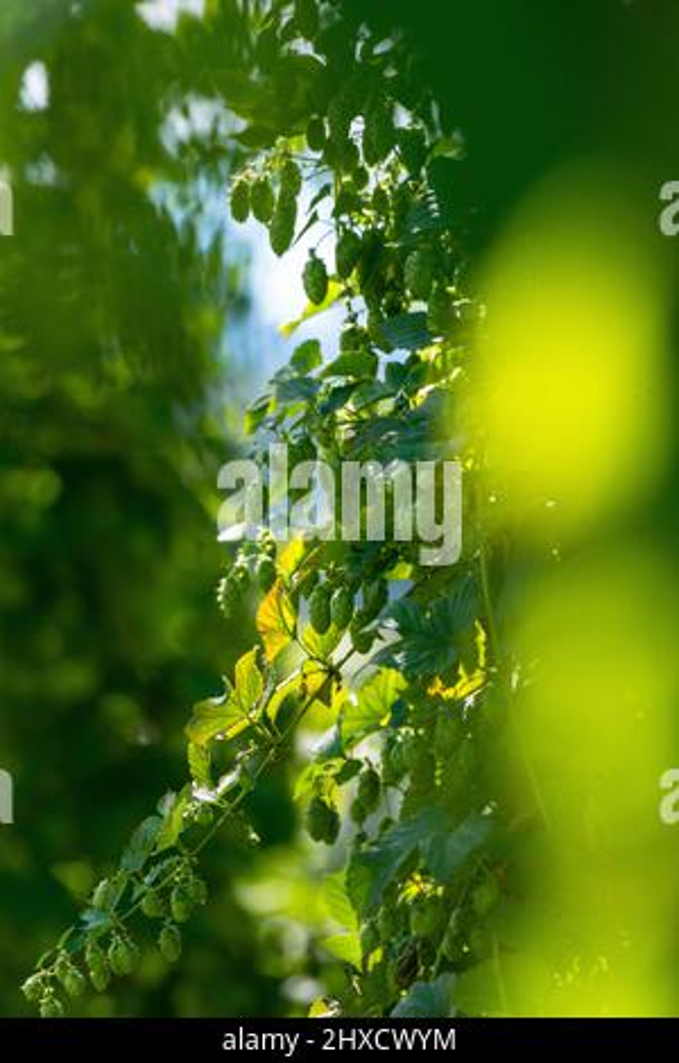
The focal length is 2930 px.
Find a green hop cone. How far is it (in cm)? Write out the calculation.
Pixel: (284, 222)
Opposite edges: (279, 256), (288, 193)
Size in the image = √((288 − 279)² + (256 − 193)²) = 64 px
Physical size ≈ 4.3 cm
Distance = focal length × physical size ÷ size in the image = 2930 × 4.3 ÷ 64 = 196.9 cm
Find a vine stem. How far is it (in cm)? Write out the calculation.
Pixel: (243, 792)
Opposite edges: (48, 955), (351, 650)
Size in the image = √((351 − 48)² + (955 − 650)²) = 430 px
Physical size ≈ 29.8 cm
Distance = focal length × physical size ÷ size in the image = 2930 × 29.8 ÷ 430 = 203.1 cm
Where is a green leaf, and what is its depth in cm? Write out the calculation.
Pixel: (388, 858)
Opposite edges: (351, 903), (437, 808)
Size in the image = √((437 − 351)² + (903 − 808)²) = 128 px
Physical size ≈ 7.8 cm
Distance = focal length × physical size ÷ size in the image = 2930 × 7.8 ÷ 128 = 178.5 cm
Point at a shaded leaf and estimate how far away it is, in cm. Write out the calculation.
Pixel: (274, 620)
Opposite edges: (272, 659), (279, 580)
Size in the image = √((279 − 272)² + (659 − 580)²) = 79 px
Physical size ≈ 5.5 cm
Distance = focal length × physical size ÷ size in the image = 2930 × 5.5 ÷ 79 = 204.0 cm
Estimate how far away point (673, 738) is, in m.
1.579
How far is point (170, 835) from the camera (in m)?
1.951
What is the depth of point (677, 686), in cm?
154.6
